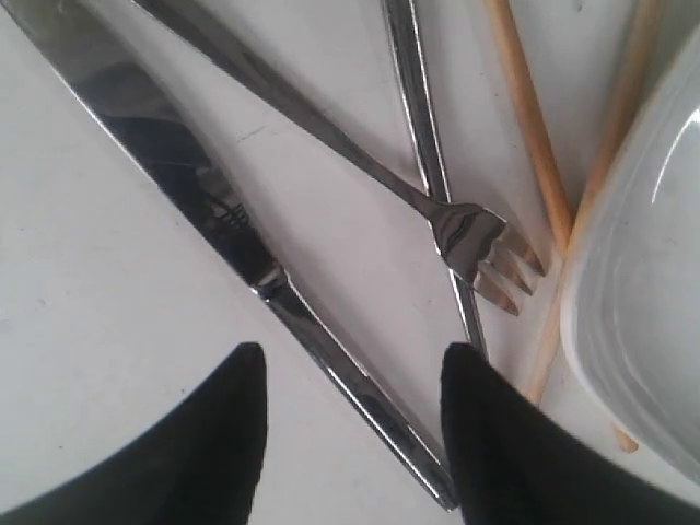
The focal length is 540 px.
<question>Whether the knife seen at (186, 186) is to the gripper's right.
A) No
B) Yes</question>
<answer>A</answer>
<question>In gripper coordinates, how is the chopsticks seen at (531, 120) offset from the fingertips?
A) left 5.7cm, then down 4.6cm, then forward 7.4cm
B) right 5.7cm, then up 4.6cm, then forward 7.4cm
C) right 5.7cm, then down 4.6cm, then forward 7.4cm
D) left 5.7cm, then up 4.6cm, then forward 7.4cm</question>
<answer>B</answer>
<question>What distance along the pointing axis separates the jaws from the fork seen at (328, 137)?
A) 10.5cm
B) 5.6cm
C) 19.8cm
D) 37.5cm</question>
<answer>B</answer>
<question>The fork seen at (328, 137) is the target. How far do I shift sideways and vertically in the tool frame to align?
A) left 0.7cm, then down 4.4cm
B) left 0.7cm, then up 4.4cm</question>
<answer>B</answer>
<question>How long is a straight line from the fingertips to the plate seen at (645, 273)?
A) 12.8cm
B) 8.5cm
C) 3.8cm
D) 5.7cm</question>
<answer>A</answer>
